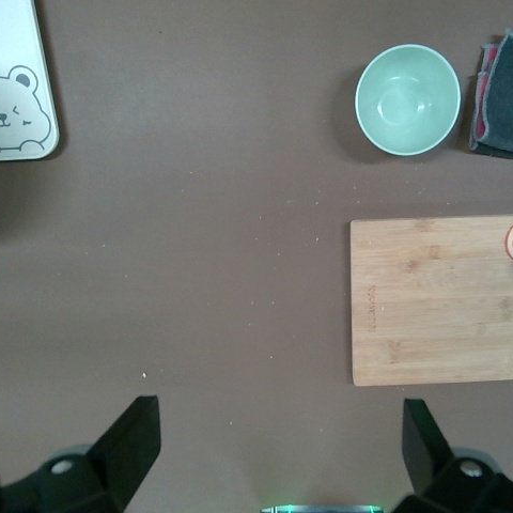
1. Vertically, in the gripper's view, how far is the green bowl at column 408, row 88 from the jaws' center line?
226 mm up
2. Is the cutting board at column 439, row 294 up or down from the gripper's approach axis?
down
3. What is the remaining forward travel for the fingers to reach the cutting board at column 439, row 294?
397 mm
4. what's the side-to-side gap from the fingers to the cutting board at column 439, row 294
188 mm right
